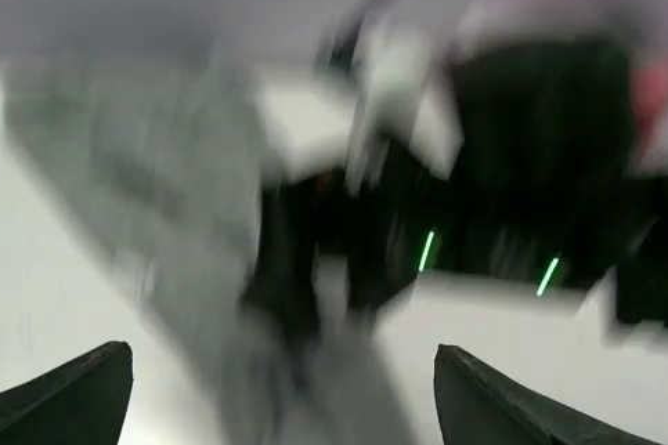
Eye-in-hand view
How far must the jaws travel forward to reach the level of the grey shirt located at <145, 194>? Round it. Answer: about 30 cm
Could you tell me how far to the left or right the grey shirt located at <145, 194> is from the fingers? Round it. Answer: 14 cm left
